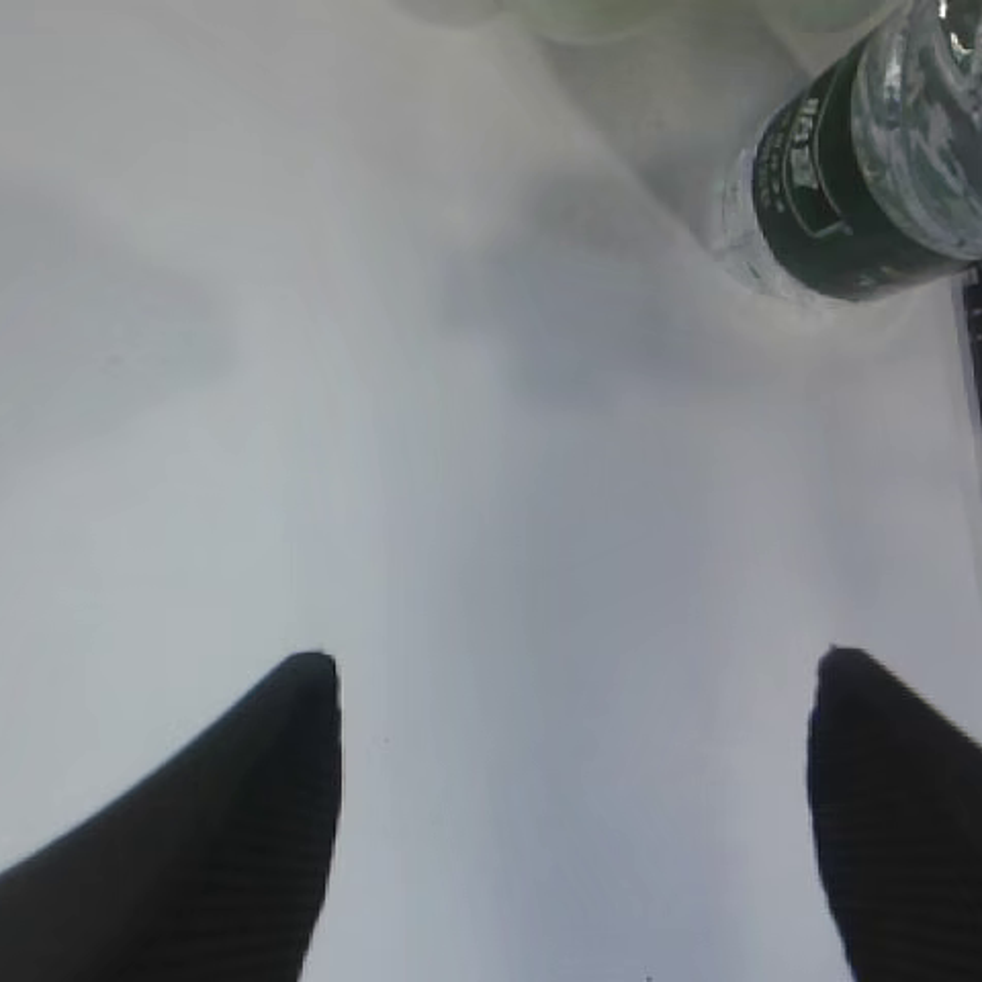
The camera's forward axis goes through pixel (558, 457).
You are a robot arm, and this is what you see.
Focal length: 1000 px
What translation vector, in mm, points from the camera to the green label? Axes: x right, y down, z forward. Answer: (64, -55, 242)
